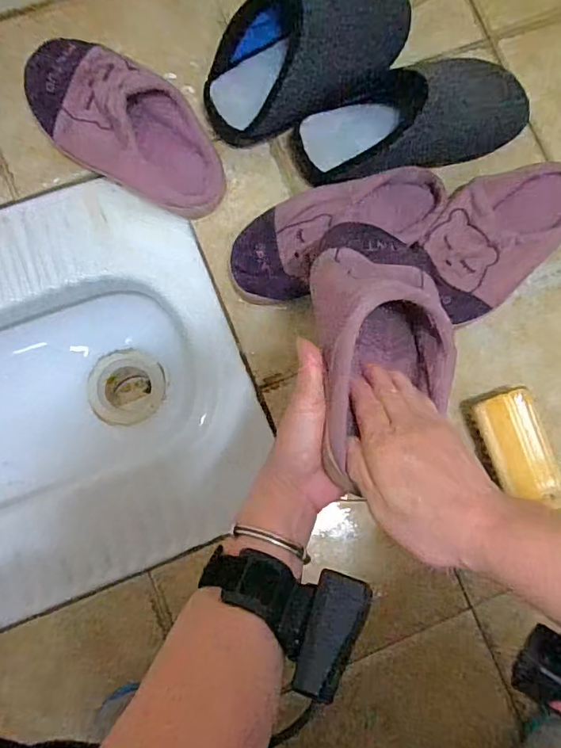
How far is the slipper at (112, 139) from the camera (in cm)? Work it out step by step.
Edges: (23, 74), (225, 179)
Physical size parallel to the image plane: about 24.9 cm
Size in the image = sqrt((225 - 23)^2 + (179 - 74)^2) = 228 px
Focal length: about 510 px
Depth = focal length * physical size / size in the image = 510 * 24.9 / 228 = 55.7 cm
